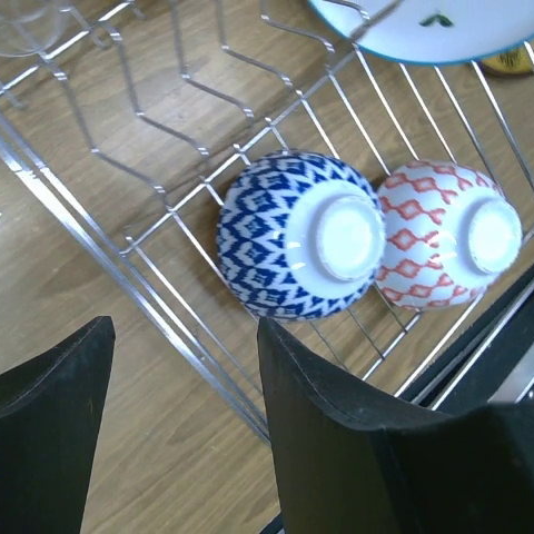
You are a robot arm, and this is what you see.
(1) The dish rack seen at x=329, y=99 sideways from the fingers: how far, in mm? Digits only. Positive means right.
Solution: +103
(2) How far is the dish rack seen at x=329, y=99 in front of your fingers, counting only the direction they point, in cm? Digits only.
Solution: 23.2
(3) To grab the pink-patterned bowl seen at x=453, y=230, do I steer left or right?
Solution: right
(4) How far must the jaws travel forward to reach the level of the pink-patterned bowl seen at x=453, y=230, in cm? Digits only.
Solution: 12.0
